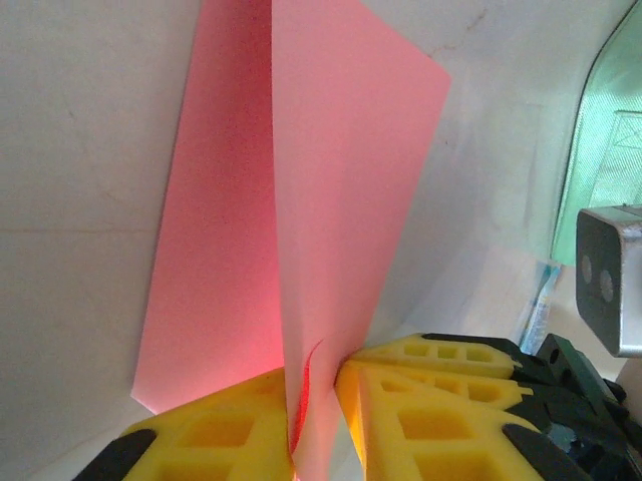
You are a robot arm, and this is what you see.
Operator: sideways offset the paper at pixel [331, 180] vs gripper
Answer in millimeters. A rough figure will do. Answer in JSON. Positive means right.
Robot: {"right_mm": 1}
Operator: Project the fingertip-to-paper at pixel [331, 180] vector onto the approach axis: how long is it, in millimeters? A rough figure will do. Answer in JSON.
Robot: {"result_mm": 42}
